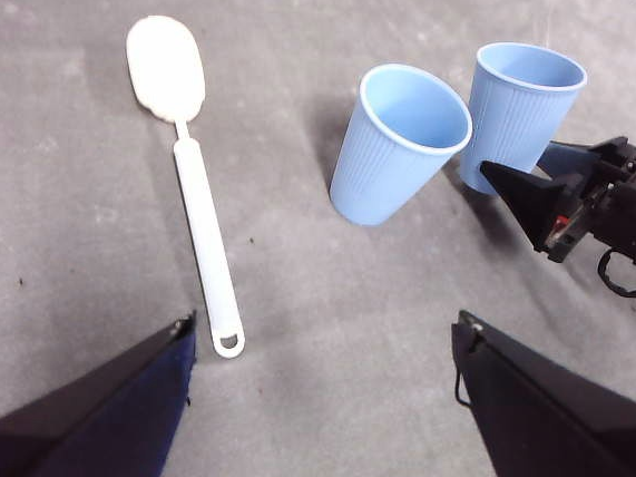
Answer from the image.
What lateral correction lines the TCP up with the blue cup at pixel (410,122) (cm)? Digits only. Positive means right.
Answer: 6.6
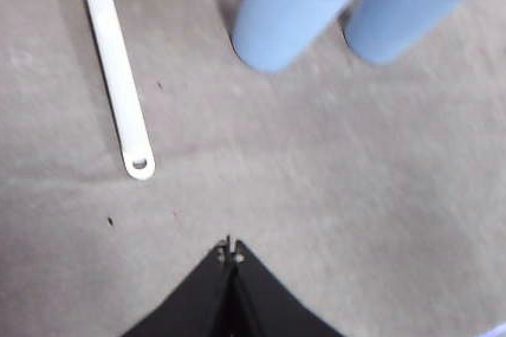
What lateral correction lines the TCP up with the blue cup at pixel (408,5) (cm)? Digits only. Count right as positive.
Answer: 14.3
